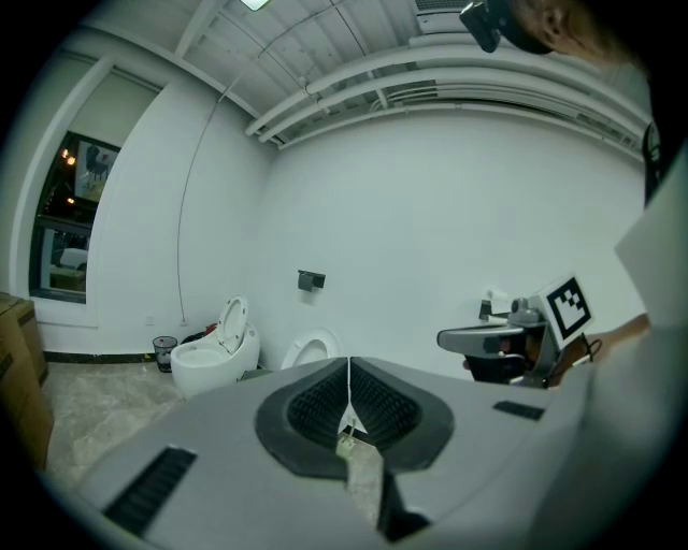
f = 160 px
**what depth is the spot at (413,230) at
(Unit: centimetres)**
The spot at (413,230) sits 90.5 cm from the camera.

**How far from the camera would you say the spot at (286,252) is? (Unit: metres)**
The estimated depth of the spot at (286,252) from the camera is 1.362 m.

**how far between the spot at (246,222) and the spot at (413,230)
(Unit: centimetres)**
The spot at (246,222) and the spot at (413,230) are 172.8 cm apart.

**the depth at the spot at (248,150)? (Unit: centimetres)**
The estimated depth of the spot at (248,150) from the camera is 142.7 cm.

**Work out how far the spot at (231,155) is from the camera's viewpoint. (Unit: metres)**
Relative to the camera, the spot at (231,155) sits at a depth of 1.282 m.

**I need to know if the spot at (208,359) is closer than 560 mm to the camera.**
no

